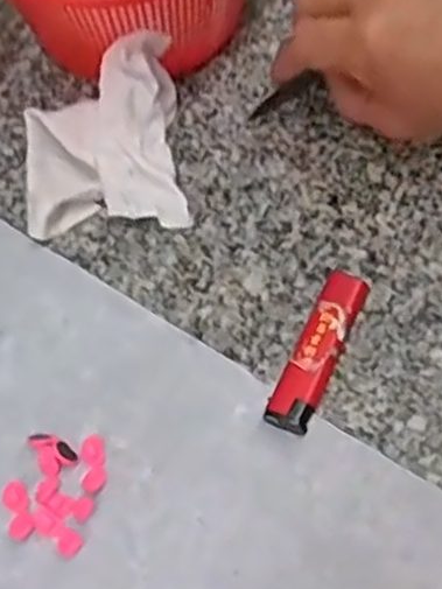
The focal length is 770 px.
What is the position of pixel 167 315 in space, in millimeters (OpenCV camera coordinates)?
(-24, 11, 356)

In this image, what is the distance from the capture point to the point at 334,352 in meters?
0.329

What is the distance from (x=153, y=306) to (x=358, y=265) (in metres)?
0.095

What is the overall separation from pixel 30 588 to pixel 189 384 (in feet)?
0.350

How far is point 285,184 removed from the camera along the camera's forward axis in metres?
0.389

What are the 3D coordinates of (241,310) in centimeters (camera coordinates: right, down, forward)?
(1.0, 0.9, 35.3)

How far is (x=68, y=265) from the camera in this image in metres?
0.371

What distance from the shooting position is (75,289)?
36.4cm

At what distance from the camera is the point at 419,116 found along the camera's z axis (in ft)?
1.172

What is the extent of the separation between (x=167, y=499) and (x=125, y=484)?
0.019 metres

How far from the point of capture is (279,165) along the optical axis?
0.396 m

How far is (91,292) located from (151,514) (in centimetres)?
11.0

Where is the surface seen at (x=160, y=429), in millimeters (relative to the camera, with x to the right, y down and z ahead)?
(-26, 57, 323)

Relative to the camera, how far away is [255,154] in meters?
0.400

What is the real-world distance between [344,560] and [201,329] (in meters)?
0.121

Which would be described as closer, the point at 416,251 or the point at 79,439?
the point at 79,439

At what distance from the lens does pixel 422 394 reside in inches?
12.76

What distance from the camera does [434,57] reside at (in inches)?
13.24

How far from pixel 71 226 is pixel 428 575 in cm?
23.0
